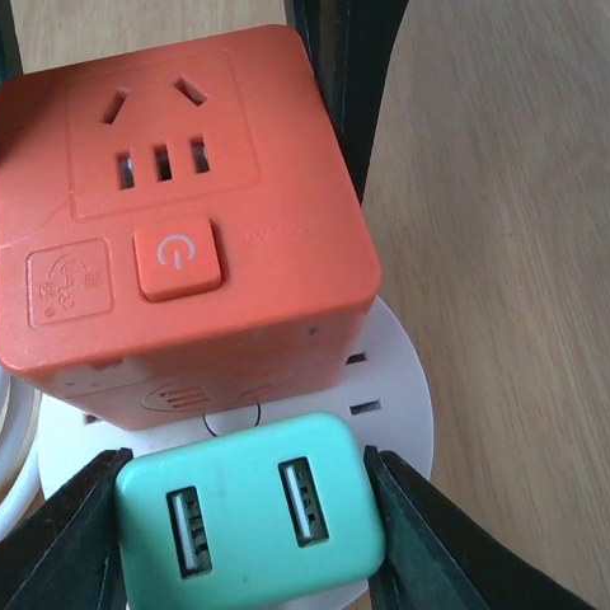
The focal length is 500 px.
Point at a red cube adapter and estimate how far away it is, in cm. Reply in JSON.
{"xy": [187, 272], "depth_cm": 7.2}
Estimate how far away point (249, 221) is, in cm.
7.6
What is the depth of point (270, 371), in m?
0.094
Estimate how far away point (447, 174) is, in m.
0.181
